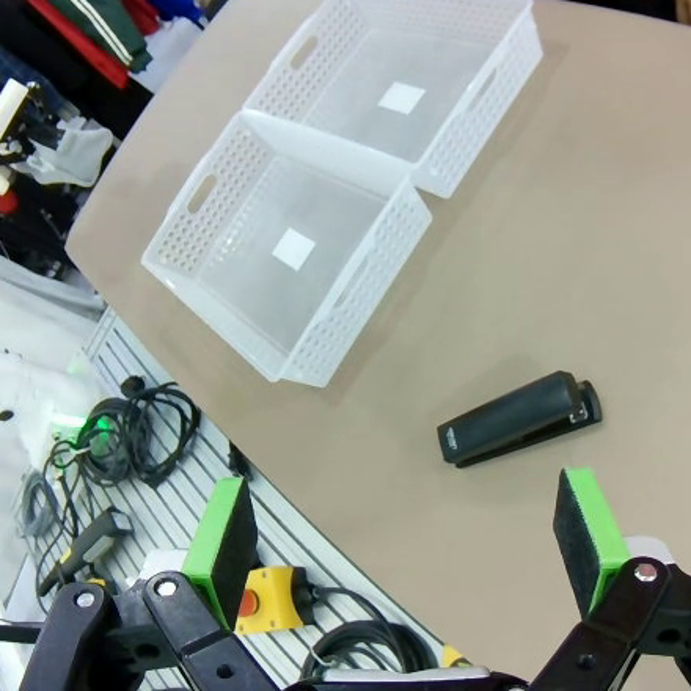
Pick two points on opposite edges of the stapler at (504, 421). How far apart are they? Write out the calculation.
True size: about 12.1 cm
Edges: (440, 444), (595, 391)
Size in pixels = sqrt((595 - 440)^2 + (444 - 391)^2) = 164 px
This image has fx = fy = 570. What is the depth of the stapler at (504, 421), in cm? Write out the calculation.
Distance from the camera = focal length * true size / size in pixels = 570 * 12.1 / 164 = 42.1 cm
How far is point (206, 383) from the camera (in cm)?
60.9
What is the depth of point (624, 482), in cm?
37.8
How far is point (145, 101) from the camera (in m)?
1.81
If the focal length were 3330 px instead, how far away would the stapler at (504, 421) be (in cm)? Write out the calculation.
Distance from the camera = focal length * true size / size in pixels = 3330 * 12.1 / 164 = 245.7 cm
